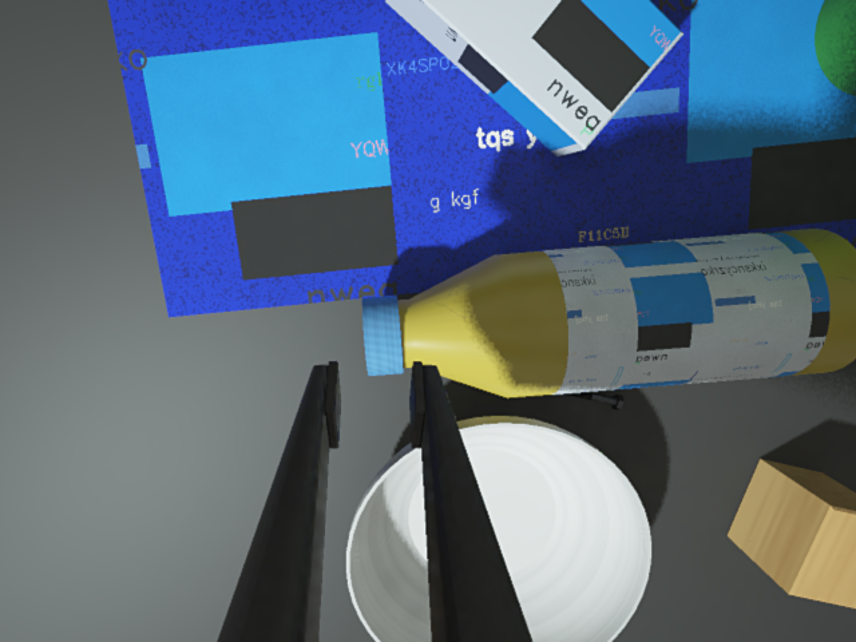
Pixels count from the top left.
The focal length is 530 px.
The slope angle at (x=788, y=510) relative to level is 90 degrees.
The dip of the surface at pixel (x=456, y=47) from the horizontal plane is 90 degrees.
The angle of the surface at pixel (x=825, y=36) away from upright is 14 degrees.
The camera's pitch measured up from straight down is 14 degrees.
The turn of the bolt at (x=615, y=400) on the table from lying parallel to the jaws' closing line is 14 degrees.
